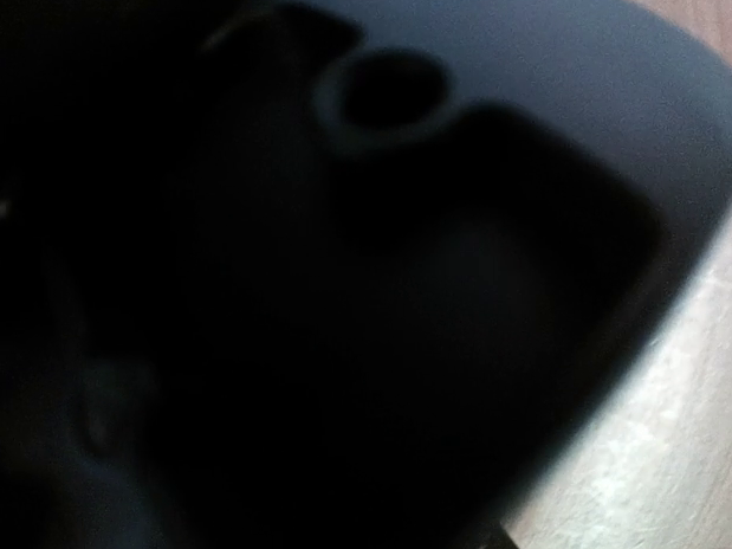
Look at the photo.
Give me the direct distance from the point at x=649, y=393 to the point at x=686, y=475. Give it in inches. Just the number.
1.2
Find the depth of the point at x=576, y=525. Give it in inches. Just the number.
3.6
How far is the point at x=685, y=459 from where the picture was taken (inches)? Just the number.
3.2
From this vantage point, how far off is the point at x=686, y=480 (inches)? Just the number.
3.2
If you measured straight from the point at x=660, y=375 to the point at x=697, y=330 with a ruler, what would you get (inches)? Just the number.
0.7
Check: the point at x=660, y=375 nearer than 9 in to camera?
yes
Camera-to-point at x=686, y=475 range (inches)? Just the number.
3.2
